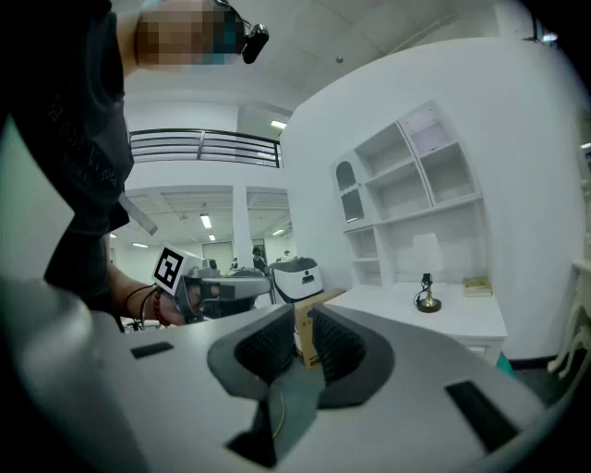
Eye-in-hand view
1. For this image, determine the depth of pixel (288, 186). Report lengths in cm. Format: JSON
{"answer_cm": 251}
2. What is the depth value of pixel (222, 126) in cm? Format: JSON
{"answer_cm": 243}
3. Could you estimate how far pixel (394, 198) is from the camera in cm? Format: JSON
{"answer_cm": 98}
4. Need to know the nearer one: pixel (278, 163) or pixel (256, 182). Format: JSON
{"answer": "pixel (256, 182)"}
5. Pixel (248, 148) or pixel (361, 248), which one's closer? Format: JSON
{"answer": "pixel (361, 248)"}
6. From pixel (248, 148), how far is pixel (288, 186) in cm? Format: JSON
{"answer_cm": 125}
